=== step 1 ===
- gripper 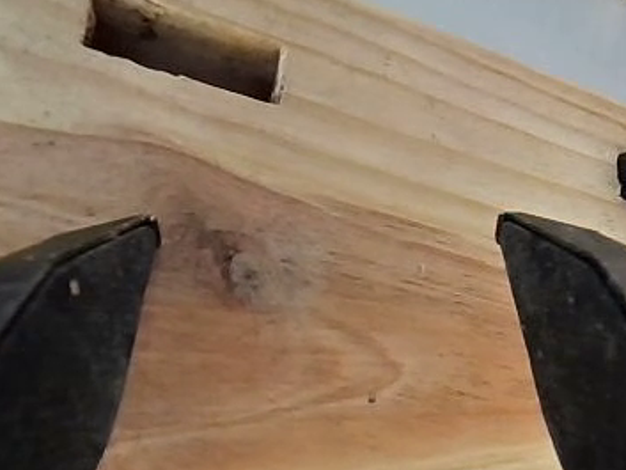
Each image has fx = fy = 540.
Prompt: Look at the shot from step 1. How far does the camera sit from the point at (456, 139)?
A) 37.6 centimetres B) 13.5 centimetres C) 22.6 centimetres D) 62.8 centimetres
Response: B) 13.5 centimetres

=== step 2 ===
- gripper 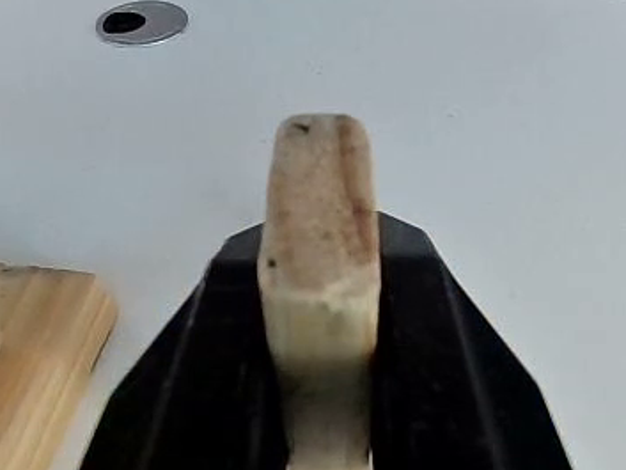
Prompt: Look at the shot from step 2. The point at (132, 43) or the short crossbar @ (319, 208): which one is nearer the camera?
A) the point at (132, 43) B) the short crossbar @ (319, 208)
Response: B) the short crossbar @ (319, 208)

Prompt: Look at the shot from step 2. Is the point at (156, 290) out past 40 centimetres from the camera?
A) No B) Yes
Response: A) No

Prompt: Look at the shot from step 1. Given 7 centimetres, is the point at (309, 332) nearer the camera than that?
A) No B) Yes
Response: A) No

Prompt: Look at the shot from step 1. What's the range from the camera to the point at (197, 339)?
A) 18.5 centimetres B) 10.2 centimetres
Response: B) 10.2 centimetres

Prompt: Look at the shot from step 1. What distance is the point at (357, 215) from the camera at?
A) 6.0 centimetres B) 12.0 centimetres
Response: B) 12.0 centimetres

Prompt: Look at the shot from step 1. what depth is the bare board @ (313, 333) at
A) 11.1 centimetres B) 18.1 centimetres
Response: A) 11.1 centimetres

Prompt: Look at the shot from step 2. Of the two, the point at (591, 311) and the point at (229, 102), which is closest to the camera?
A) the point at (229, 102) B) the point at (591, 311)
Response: B) the point at (591, 311)

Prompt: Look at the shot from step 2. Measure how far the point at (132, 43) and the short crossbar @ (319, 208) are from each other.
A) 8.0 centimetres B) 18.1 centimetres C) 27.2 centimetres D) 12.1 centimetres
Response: C) 27.2 centimetres

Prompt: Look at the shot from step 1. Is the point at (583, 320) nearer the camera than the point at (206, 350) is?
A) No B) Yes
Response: B) Yes

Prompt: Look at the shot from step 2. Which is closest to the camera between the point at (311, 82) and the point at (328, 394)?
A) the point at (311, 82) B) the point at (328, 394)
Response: B) the point at (328, 394)

